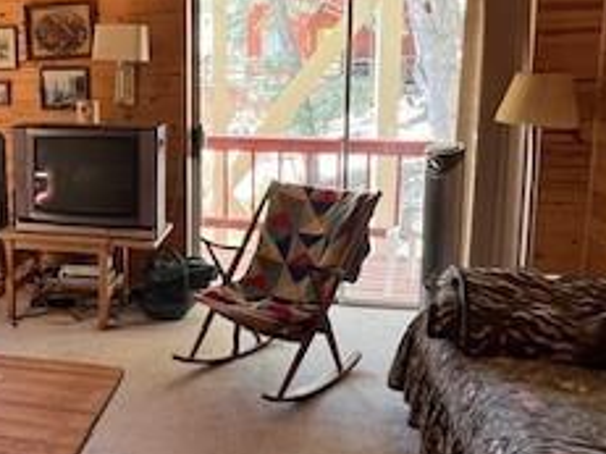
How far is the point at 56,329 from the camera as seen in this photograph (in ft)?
12.2

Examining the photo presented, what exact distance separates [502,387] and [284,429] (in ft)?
3.03

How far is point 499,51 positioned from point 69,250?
8.37ft

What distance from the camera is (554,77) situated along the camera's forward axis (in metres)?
3.69

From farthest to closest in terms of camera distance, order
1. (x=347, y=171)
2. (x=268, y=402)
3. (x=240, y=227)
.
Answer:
(x=240, y=227) → (x=347, y=171) → (x=268, y=402)

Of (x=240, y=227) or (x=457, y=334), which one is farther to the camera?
(x=240, y=227)

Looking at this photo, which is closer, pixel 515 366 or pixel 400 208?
pixel 515 366

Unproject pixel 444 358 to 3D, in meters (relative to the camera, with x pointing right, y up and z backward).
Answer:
(0.43, -0.44, -2.65)

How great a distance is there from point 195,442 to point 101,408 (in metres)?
0.98

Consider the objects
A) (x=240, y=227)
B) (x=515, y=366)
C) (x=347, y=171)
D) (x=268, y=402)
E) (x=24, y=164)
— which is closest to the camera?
(x=515, y=366)

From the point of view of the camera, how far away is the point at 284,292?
11.3 ft

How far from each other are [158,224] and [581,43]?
2389mm

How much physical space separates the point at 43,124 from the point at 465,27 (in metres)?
2.43

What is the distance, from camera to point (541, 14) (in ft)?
13.2

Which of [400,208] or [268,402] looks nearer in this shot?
[268,402]

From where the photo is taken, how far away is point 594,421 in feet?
7.24

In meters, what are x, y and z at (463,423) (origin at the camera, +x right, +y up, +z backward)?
(0.42, -0.57, -2.34)

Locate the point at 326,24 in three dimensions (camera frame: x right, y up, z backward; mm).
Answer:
(109, 1360, -4740)

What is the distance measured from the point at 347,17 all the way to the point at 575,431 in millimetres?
2764

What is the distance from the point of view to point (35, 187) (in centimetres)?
384

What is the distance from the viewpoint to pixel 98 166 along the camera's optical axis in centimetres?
384

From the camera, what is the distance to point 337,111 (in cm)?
459

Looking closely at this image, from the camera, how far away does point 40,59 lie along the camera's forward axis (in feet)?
13.3
